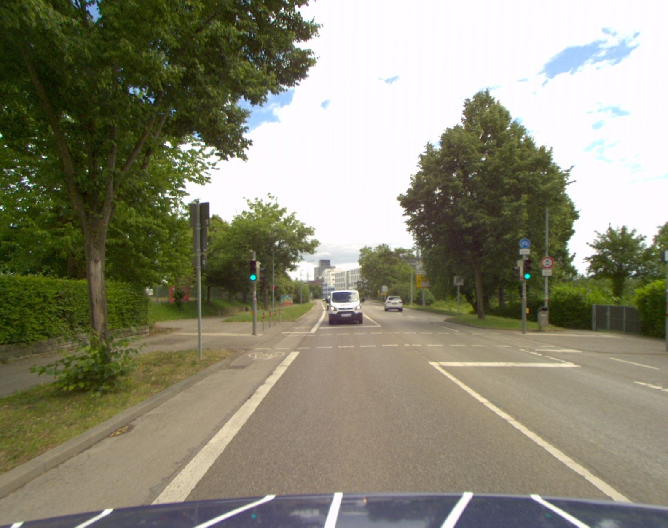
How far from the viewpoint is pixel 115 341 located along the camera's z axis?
637cm

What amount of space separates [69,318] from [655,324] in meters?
23.3

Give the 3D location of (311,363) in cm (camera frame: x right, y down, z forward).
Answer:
(-62, 261, 979)

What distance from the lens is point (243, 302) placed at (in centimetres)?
5714

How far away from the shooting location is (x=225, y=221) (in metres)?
42.9

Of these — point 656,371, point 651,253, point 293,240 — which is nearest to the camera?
point 656,371

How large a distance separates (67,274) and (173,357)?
25.5ft

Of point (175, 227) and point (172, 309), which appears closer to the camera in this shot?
point (175, 227)

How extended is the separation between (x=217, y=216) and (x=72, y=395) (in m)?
38.2

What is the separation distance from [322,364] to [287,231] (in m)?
25.7

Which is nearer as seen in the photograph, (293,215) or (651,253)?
(293,215)

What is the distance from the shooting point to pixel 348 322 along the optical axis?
929 inches

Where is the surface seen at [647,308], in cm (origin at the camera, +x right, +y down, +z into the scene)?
(1480, 213, 1785)

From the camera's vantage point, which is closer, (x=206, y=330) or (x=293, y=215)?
(x=206, y=330)

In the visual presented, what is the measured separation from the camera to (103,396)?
6118mm

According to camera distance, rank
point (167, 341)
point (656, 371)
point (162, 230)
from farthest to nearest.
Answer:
point (162, 230), point (167, 341), point (656, 371)

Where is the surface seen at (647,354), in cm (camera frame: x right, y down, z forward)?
(903, 262, 1077)

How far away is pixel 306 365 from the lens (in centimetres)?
957

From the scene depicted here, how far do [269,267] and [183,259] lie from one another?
1908 centimetres

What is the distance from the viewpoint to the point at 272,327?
2111 cm

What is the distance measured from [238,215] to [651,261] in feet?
179

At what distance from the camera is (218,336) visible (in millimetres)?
16108

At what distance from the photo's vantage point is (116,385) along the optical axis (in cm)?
617
